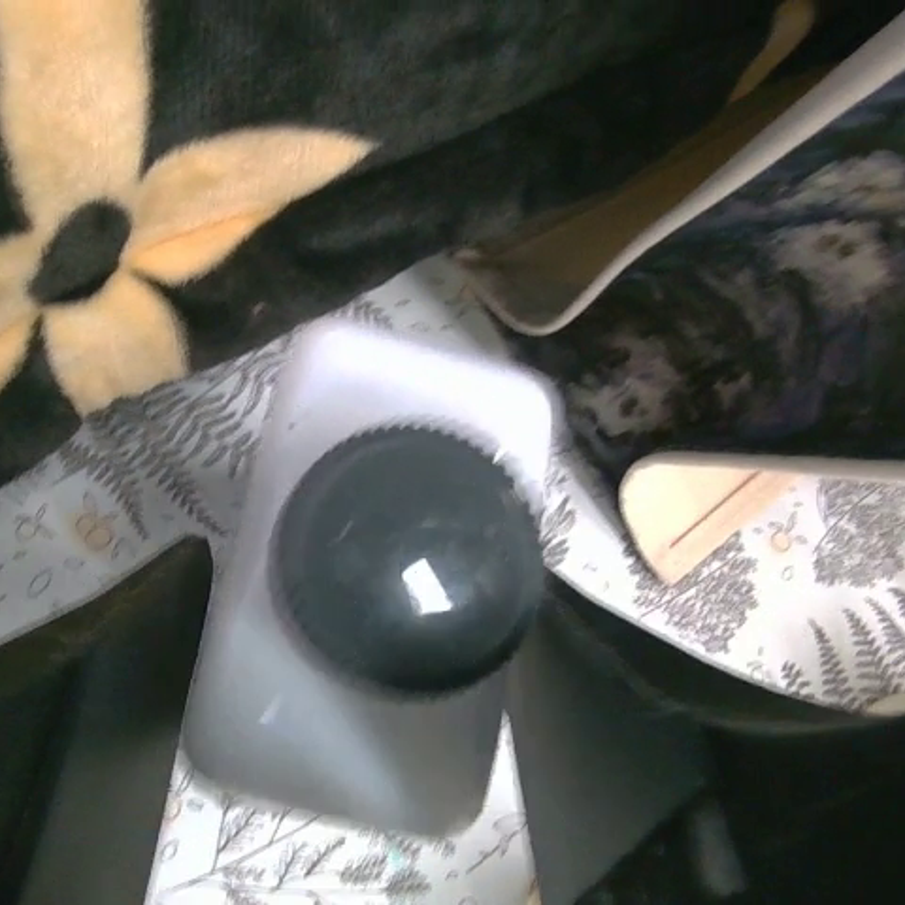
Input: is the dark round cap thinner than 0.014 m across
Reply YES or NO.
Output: NO.
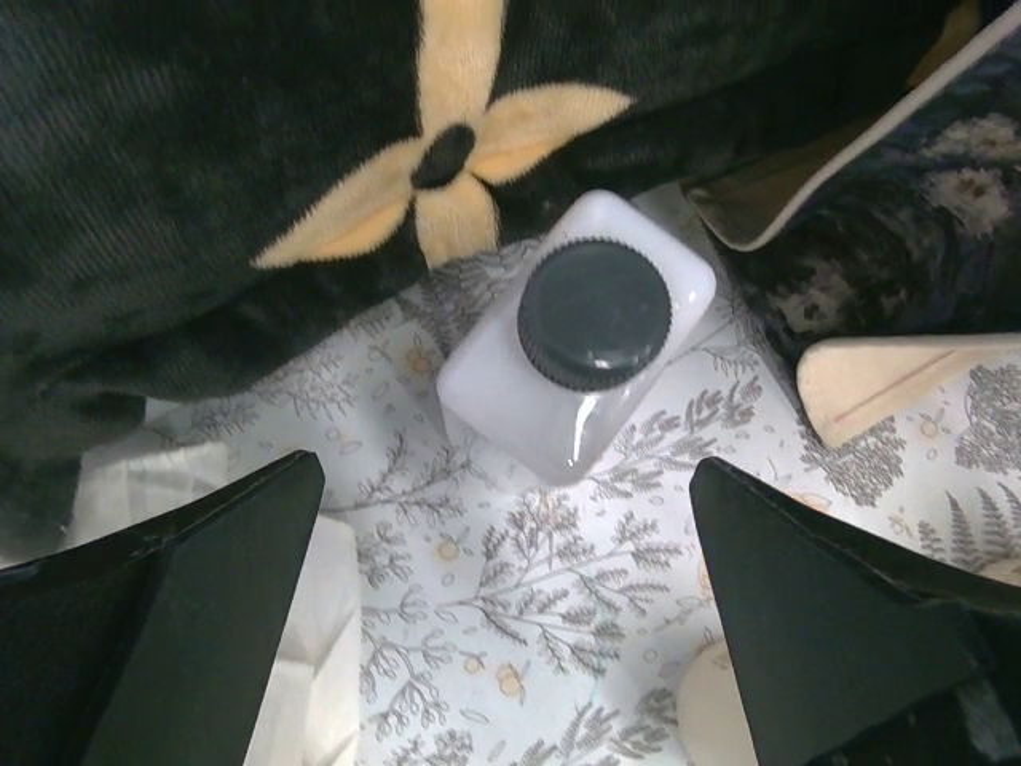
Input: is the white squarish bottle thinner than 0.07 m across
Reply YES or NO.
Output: YES.
